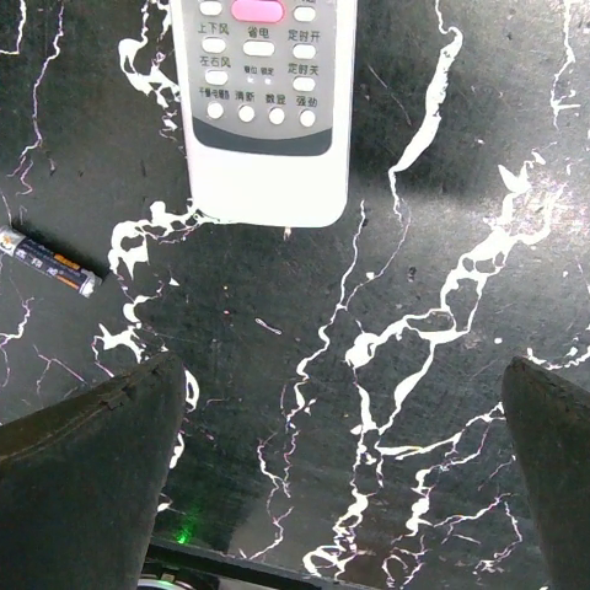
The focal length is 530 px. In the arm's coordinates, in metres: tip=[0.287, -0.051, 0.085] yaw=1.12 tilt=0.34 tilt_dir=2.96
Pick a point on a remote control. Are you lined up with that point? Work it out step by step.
Remote control: at (263, 49)
Going straight down, the gripper lands at: (360, 253)
Gap right in the picture ≈ -0.029 m
Gap up in the picture ≈ 0.075 m
Picture right, in the arm's axes = (cos(yaw), sin(yaw)) = (cos(1.12), sin(1.12)) = (0.436, 0.900)
Picture up, in the arm's axes = (-sin(yaw), cos(yaw)) = (-0.900, 0.436)
Move = gap right · picture right + gap up · picture up = -0.029 · (0.436, 0.900) + 0.075 · (-0.900, 0.436) = (-0.080, 0.007) m
Target = tip + move = (0.287, -0.051) + (-0.080, 0.007) = (0.207, -0.044) m
Length of the move = √((-0.080)² + 0.007²) = 0.080 m
Lined up (within 0.02 m)? 0.080 ≥ 0.02, so no
